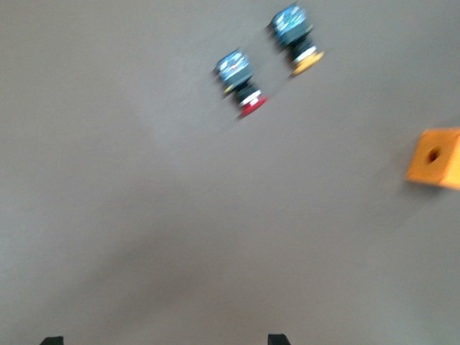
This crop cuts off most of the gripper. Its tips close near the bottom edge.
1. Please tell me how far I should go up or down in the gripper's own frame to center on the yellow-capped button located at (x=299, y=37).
The gripper should go 259 millimetres up.
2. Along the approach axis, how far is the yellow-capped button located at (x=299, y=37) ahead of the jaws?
319 millimetres forward.
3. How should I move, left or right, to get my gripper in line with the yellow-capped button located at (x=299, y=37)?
My answer: right.
